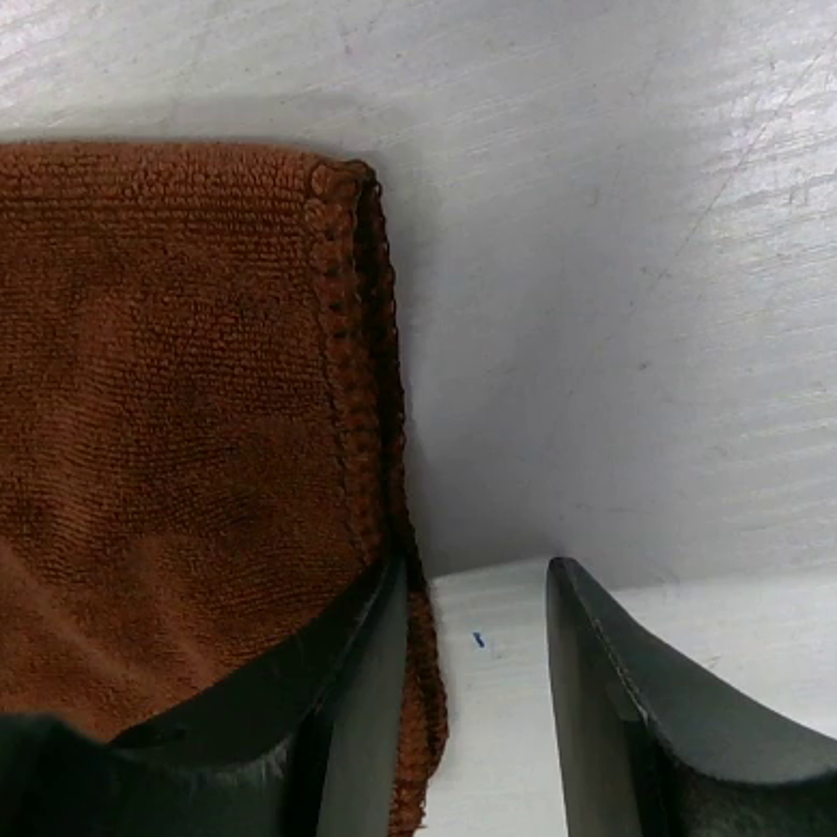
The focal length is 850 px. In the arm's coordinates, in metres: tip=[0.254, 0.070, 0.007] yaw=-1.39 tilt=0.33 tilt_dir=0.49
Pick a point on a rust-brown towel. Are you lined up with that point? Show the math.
Rust-brown towel: pixel (89, 392)
Where the gripper would land: (475, 570)
Offset right in the image ≈ -0.058 m
Offset up in the image ≈ 0.037 m
Image right, in the arm's axes = (cos(yaw), sin(yaw)) = (cos(-1.39), sin(-1.39)) = (0.180, -0.984)
Image up, in the arm's axes = (-sin(yaw), cos(yaw)) = (0.984, 0.180)
Move = offset right × image right + offset up × image up = -0.058 × (0.180, -0.984) + 0.037 × (0.984, 0.180) = (0.026, 0.064) m
Goal = tip + move = (0.254, 0.070) + (0.026, 0.064) = (0.280, 0.134) m
Length of the move = √(0.026² + 0.064²) = 0.069 m
Lined up (within 0.02 m)? 0.069 ≥ 0.02, so no
